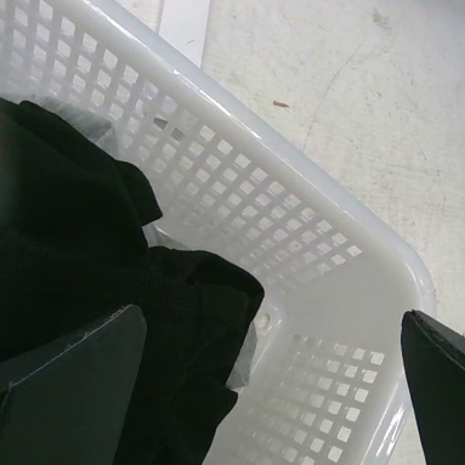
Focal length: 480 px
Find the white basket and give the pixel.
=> (325, 259)
